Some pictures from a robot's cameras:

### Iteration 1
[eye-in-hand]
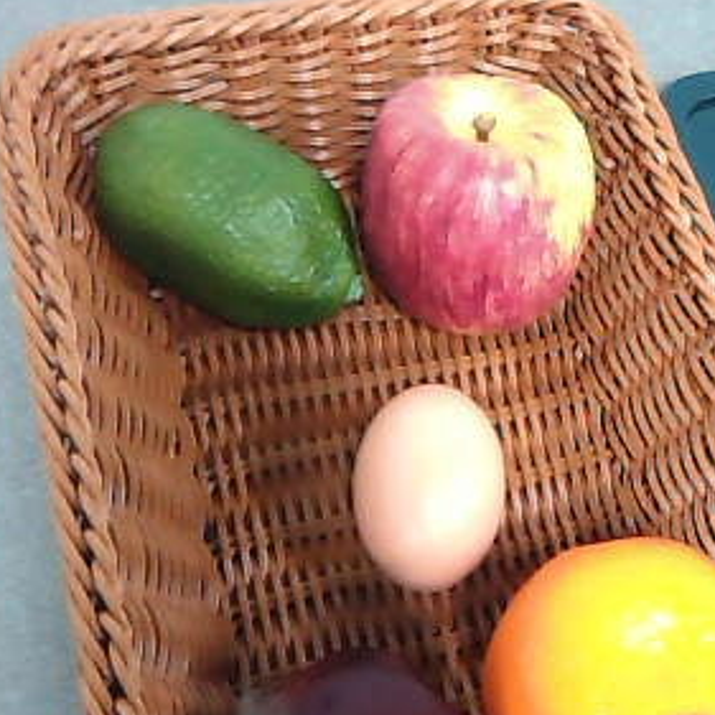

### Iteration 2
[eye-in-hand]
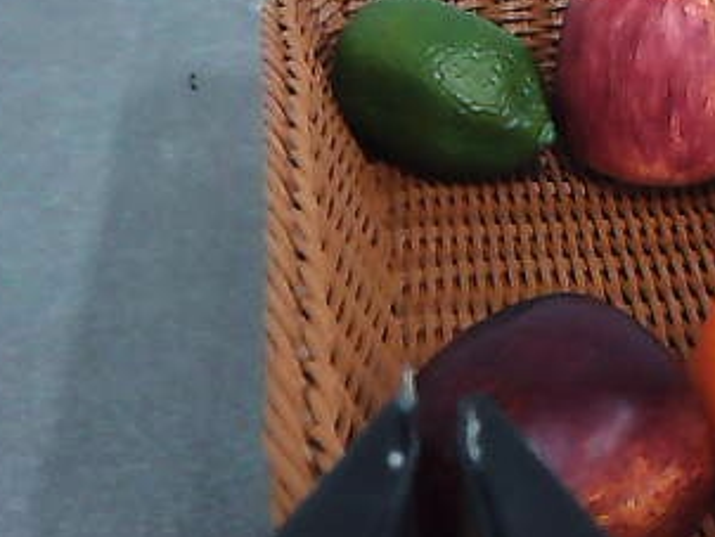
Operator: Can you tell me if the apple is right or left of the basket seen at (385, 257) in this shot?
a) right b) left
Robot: a
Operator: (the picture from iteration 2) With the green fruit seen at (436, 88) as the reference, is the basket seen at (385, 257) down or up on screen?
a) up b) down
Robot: b
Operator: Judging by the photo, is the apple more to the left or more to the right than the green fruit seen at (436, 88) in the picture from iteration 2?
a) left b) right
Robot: b
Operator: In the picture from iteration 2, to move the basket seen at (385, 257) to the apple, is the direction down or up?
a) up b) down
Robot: a
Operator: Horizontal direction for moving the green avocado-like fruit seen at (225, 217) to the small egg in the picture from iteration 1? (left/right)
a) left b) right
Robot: b
